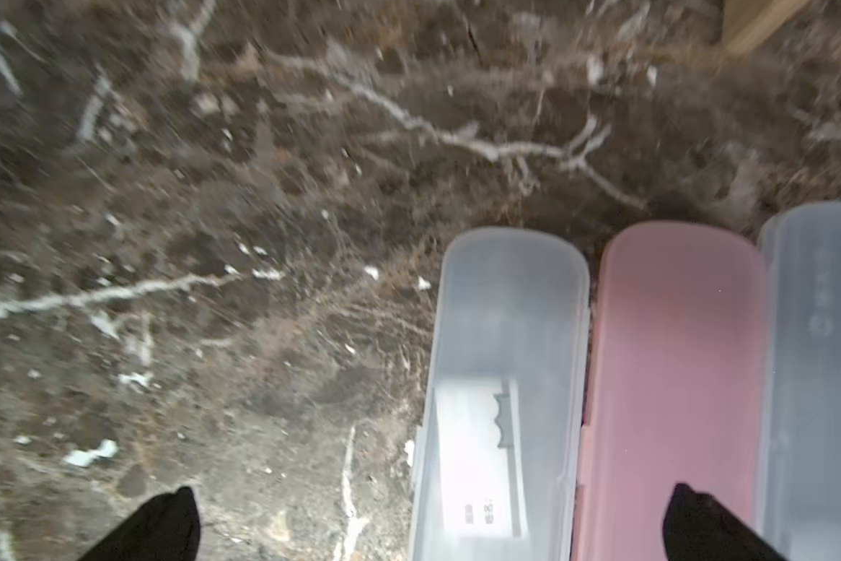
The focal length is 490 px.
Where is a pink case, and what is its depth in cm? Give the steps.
Pixel: (674, 380)
Edge pixels: (582, 436), (757, 451)
Apparent span = √((757 − 582)² + (451 − 436)²) = 176 px
Physical span ≈ 8.0 cm
Distance from the camera = focal length × physical span ÷ apparent span = 490 × 8.0 ÷ 176 = 22.3 cm
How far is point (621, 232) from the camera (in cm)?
24.5
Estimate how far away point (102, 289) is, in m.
0.281
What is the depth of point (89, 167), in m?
0.291
